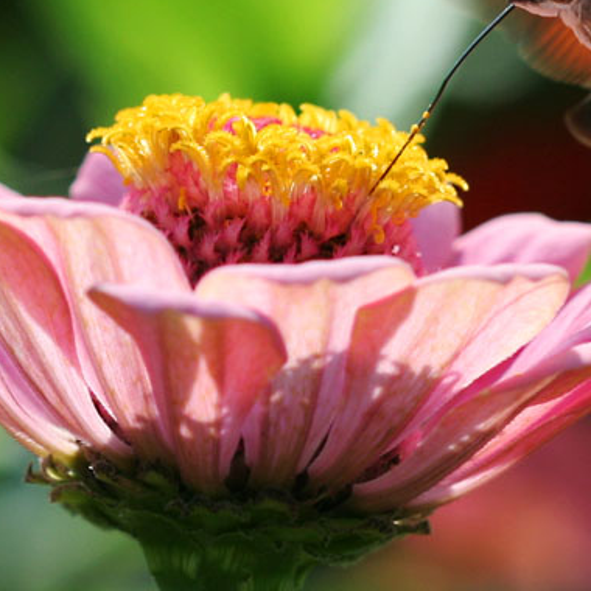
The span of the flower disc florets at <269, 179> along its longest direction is 2.6 centimeters.
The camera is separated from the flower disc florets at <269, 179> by 18.3 centimeters.
